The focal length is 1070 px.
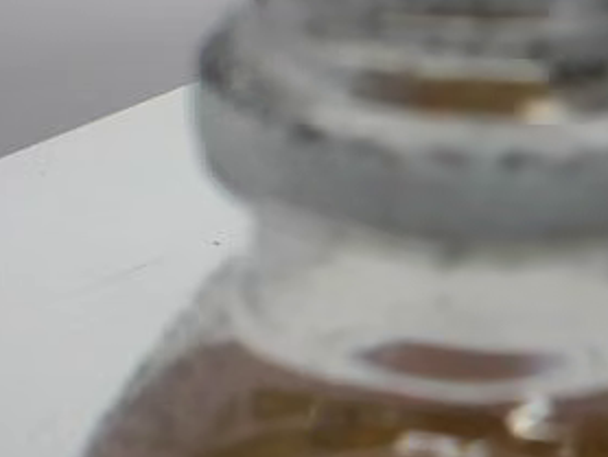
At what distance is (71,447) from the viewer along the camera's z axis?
33.6cm

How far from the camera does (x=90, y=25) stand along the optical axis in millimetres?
728

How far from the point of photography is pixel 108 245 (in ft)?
1.522

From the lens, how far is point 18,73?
2.307ft

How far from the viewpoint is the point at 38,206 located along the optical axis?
0.502m

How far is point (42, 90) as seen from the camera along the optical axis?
72.0cm

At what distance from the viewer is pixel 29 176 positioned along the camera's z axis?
1.754 ft

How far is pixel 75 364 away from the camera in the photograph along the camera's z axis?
14.89 inches

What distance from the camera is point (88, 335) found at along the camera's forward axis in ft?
1.296
